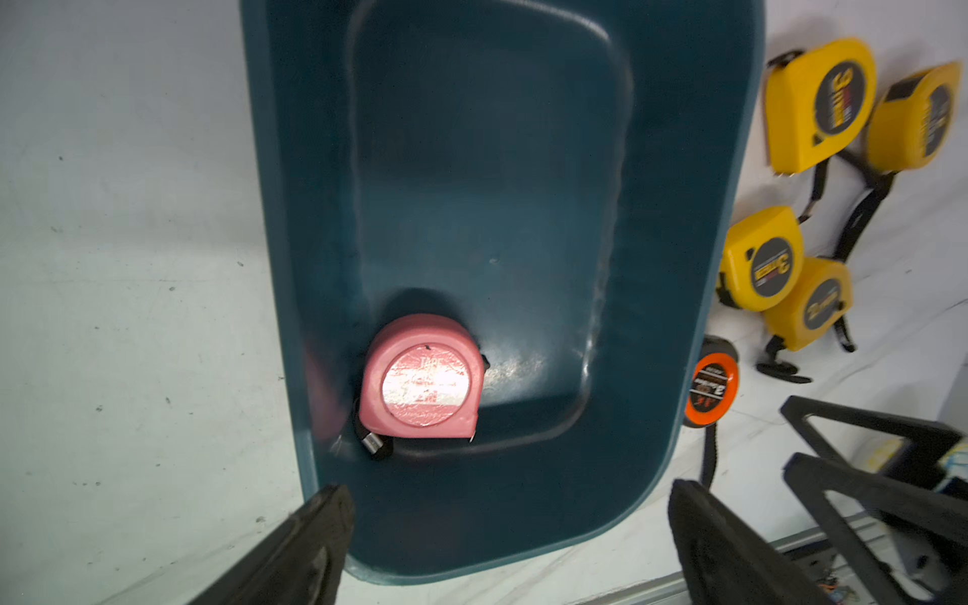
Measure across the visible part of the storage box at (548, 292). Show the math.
True size ≈ 16.2 cm
Edges: (274, 292), (712, 292)
Size in pixels = 712 - 274 = 438 px
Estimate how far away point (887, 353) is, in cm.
32.8
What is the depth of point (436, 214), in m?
0.163
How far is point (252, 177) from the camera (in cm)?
13.8
